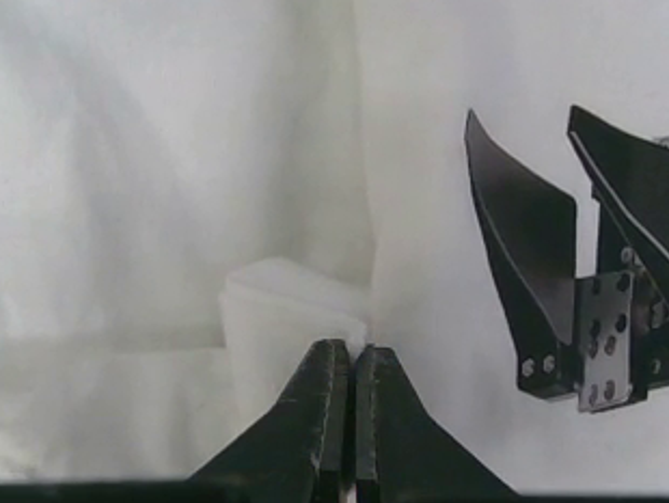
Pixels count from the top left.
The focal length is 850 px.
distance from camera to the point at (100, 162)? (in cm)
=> Roughly 17 cm.
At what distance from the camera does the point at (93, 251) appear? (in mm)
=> Roughly 171 mm.
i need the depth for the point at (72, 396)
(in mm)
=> Roughly 166 mm.
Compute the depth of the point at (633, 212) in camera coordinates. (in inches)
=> Roughly 7 in.
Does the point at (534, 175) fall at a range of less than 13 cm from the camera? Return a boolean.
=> False
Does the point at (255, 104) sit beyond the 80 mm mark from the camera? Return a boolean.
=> True
